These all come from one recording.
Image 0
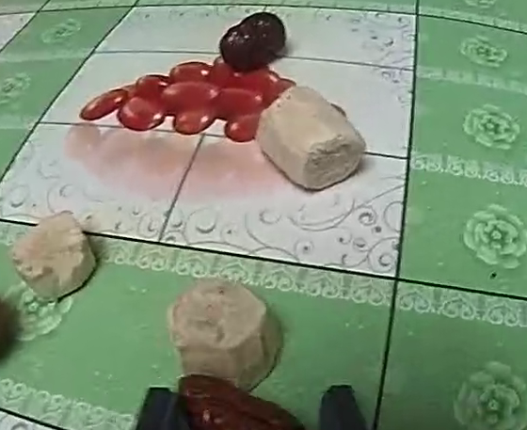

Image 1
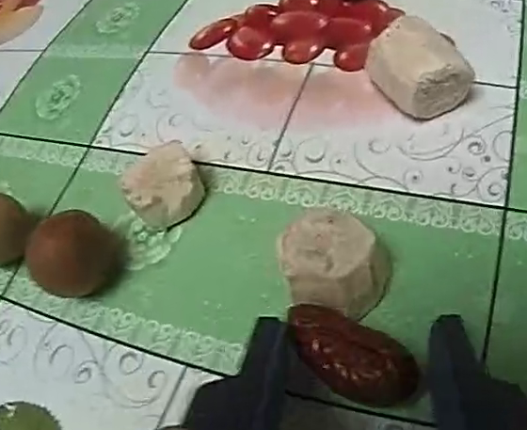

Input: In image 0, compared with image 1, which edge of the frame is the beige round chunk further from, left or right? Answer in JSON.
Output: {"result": "right"}
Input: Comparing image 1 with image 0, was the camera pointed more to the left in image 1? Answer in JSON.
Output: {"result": "yes"}
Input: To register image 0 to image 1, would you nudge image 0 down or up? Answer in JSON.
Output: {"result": "up"}
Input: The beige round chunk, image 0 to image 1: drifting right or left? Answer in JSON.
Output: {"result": "right"}
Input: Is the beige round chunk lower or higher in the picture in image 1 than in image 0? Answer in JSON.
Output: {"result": "higher"}
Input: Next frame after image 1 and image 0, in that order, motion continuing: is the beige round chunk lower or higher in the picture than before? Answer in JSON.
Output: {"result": "lower"}
